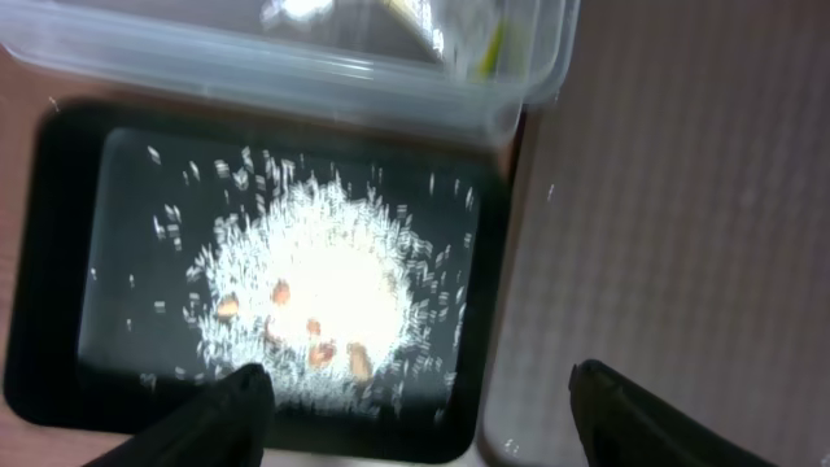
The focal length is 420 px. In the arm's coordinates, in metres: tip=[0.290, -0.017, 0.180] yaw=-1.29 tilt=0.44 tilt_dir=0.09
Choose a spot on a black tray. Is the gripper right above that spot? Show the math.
Black tray: at (70, 395)
Going straight down, the gripper lands at: (391, 278)
Error right in the picture ≈ -0.200 m
Error up in the picture ≈ -0.072 m
Picture right, in the arm's axes = (cos(yaw), sin(yaw)) = (cos(-1.29), sin(-1.29)) = (0.277, -0.961)
Picture up, in the arm's axes = (-sin(yaw), cos(yaw)) = (0.961, 0.277)
Move = error right × picture right + error up × picture up = -0.200 × (0.277, -0.961) + (-0.072) × (0.961, 0.277) = (-0.125, 0.172) m
Target = tip + move = (0.290, -0.017) + (-0.125, 0.172) = (0.165, 0.155) m
Length of the move = √((-0.125)² + 0.172²) = 0.213 m
Lined up (within 0.02 m)? 0.213 ≥ 0.02, so no
